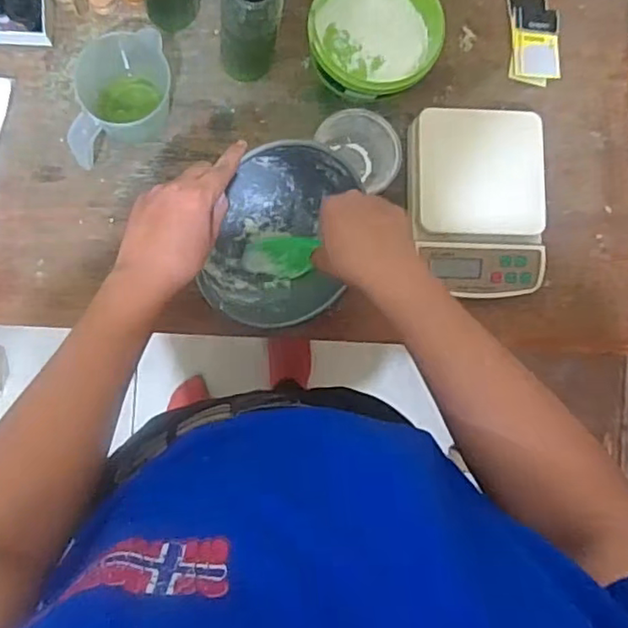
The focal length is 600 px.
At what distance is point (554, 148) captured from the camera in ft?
2.569

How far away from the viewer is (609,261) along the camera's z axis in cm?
79.0

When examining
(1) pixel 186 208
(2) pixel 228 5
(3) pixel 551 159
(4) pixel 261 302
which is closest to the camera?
(1) pixel 186 208

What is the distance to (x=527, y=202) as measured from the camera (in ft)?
2.388

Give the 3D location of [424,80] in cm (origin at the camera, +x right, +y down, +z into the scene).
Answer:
(13.5, -29.1, 74.0)

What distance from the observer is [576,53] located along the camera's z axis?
78.3 centimetres

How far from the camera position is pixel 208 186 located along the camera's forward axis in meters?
0.505

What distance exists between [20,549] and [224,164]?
345 mm

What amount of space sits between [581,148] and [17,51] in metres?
0.718

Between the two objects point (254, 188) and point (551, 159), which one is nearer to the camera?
point (254, 188)

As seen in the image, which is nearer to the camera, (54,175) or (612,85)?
(54,175)

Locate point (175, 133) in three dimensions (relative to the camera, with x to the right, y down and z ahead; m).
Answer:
(-0.171, -0.224, 0.714)

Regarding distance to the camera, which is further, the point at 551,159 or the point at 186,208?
the point at 551,159

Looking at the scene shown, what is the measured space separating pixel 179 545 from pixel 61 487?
6.47 inches

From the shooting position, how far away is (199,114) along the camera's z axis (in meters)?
0.722

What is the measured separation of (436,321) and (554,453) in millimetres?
121

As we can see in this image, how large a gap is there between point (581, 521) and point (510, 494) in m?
0.046

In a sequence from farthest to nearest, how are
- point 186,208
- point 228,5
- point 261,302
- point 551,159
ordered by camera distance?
point 551,159 > point 261,302 > point 228,5 > point 186,208

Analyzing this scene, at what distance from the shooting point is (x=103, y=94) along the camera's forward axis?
68.3cm

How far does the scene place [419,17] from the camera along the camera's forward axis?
2.365 ft

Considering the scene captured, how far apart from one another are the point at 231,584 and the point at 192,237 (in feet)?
0.991

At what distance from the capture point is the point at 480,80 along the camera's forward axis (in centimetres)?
77.0

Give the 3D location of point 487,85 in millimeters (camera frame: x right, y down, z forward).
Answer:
(220, -294, 773)
